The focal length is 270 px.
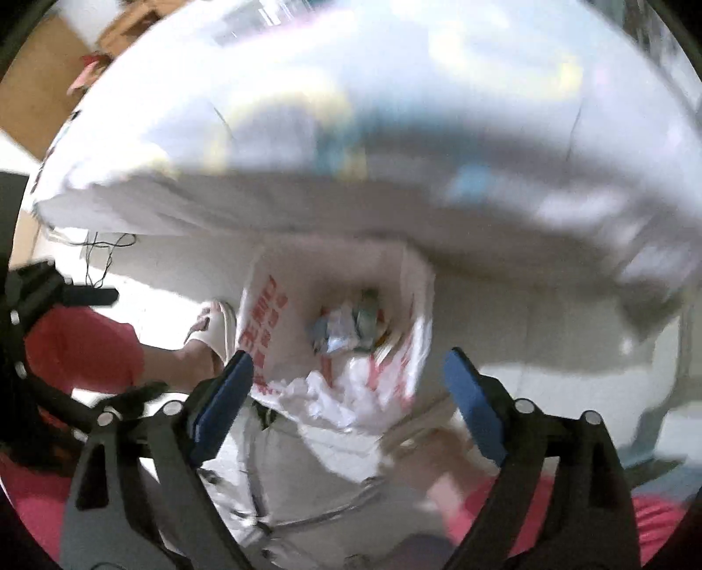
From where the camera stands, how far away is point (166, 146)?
0.144 metres

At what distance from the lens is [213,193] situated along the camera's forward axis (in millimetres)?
184

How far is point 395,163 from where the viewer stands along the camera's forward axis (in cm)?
12.9

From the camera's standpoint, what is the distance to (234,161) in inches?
5.56

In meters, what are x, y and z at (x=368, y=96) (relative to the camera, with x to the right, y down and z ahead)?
(0.008, -0.089, 0.108)

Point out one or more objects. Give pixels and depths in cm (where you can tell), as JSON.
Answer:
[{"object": "bag", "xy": [395, 350]}, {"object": "trash", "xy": [346, 329], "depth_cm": 43.7}, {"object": "large white bench", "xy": [306, 175], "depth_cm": 14.4}]

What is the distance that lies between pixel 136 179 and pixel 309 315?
36.5cm

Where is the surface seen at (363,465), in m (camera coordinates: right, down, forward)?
(0.024, 0.368, 0.449)

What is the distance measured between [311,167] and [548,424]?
6.25 inches

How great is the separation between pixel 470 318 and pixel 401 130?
455 millimetres

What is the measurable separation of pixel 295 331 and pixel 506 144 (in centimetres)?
41.2

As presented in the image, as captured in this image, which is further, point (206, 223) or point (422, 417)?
point (422, 417)

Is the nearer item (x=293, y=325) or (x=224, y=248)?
(x=293, y=325)

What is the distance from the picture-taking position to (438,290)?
514 mm

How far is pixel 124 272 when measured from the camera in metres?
0.691

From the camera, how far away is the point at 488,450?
0.222 ft

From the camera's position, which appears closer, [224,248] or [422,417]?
[422,417]

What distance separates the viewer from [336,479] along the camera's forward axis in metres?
0.445
